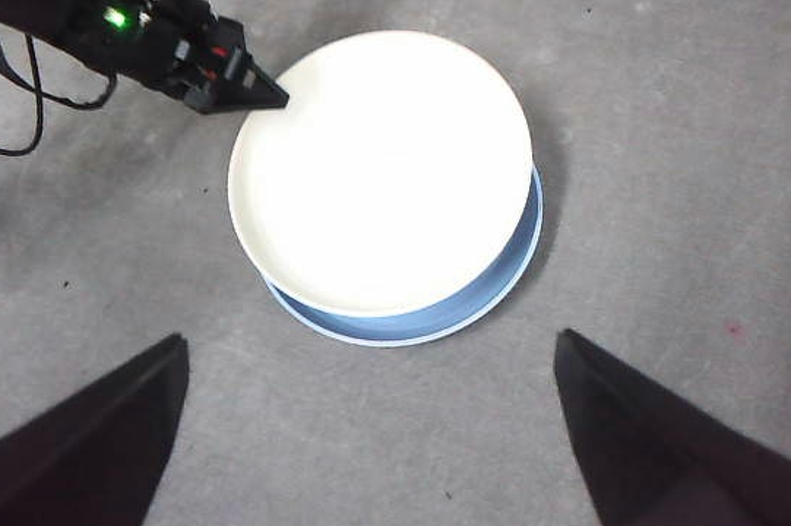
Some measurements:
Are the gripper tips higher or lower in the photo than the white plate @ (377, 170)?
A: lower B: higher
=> A
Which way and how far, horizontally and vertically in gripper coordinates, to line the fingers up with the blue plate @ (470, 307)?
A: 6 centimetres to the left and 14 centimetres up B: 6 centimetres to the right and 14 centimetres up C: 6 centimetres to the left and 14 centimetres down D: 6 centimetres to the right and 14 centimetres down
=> D
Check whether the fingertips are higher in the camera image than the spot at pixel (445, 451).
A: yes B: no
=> A
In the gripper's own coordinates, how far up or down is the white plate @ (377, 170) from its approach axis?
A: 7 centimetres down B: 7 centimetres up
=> A
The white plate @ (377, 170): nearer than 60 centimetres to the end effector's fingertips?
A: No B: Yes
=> B
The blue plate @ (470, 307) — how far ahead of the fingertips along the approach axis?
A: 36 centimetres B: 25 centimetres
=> B
